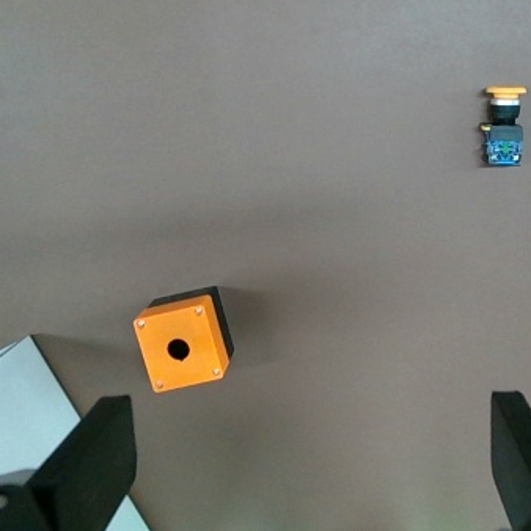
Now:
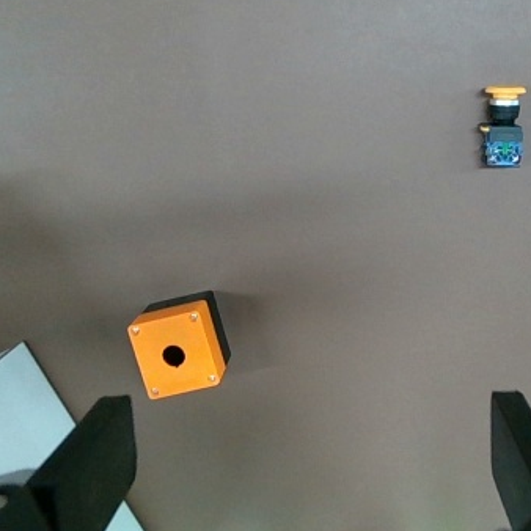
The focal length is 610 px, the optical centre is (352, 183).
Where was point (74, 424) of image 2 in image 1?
[78, 420]
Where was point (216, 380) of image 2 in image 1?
[219, 374]
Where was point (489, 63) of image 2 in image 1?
[490, 64]
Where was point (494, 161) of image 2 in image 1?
[494, 159]
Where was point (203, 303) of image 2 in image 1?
[208, 298]
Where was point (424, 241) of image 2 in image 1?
[426, 238]
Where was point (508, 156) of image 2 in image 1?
[508, 155]
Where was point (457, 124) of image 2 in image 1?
[459, 124]
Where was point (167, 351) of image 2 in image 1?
[172, 344]
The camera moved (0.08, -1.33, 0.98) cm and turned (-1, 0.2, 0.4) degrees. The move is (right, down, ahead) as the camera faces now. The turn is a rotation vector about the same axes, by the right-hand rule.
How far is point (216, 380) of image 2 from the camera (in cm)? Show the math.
Same point in image 1: (219, 374)
Lens distortion: small
Corrected for the turn = (219, 374) rotated by (1, -0.2, -0.4) degrees = (219, 363)
Shift in y = 363 − 380 = -17 px
Pixels from centre = 363 − 183 = 180 px
Depth = (focal length × move down − pixels from centre × move ahead) ÷ shift = (610 × (-1.33) − 180 × 0.98) ÷ (-17) = (-811.3 − 176.4) ÷ (-17) = -987.7 ÷ (-17) = 58.1 cm
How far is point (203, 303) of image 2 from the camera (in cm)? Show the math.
Same point in image 1: (208, 298)
Lens distortion: small
Corrected for the turn = (208, 298) rotated by (1, -0.2, -0.4) degrees = (207, 288)
Shift in y = 288 − 303 = -15 px
Pixels from centre = 288 − 183 = 105 px
Depth = (focal length × move down − pixels from centre × move ahead) ÷ shift = (610 × (-1.33) − 105 × 0.98) ÷ (-15) = (-811.3 − 102.9) ÷ (-15) = -914.2 ÷ (-15) = 60.9 cm
